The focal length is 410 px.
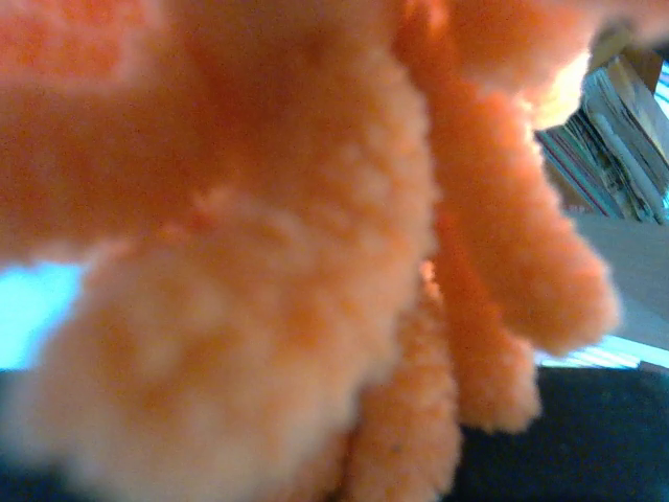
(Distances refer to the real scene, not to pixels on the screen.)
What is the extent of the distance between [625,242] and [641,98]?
128 mm

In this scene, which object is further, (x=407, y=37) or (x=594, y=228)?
(x=594, y=228)

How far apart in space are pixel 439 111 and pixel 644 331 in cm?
22.5

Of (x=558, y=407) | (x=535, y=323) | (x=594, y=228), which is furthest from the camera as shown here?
(x=594, y=228)

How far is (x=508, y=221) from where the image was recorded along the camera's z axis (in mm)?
63

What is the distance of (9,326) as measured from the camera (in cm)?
13.9

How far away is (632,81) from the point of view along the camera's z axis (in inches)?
12.91

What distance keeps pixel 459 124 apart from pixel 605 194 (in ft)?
1.103

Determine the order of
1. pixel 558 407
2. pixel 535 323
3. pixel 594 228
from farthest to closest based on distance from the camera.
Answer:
1. pixel 594 228
2. pixel 535 323
3. pixel 558 407

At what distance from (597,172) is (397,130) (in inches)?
13.02

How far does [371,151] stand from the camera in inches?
2.47

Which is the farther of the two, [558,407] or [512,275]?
[512,275]

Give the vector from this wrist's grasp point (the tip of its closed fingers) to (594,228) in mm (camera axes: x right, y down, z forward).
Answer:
(201, -35, 163)

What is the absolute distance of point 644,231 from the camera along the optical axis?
299 millimetres

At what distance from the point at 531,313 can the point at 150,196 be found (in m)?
0.064

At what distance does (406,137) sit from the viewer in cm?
6.4

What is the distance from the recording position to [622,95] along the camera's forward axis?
318 mm

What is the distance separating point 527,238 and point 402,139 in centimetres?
2.4

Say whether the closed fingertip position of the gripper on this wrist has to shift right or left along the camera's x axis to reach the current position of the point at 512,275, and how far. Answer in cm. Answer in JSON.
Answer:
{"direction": "right", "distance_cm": 2.9}

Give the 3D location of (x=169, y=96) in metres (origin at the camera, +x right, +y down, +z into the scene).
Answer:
(-0.029, -0.027, 0.071)

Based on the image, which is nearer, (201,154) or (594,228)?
(201,154)

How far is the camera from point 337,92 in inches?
2.55

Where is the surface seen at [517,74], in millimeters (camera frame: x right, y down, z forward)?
(29, -28, 64)

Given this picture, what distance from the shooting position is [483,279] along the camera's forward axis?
65 millimetres

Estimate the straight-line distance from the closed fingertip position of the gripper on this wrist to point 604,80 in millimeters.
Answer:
307

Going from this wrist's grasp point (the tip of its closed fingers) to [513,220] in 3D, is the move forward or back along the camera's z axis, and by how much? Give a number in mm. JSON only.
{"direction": "back", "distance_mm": 86}

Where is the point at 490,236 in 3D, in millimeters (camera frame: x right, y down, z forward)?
(24, -2, 64)
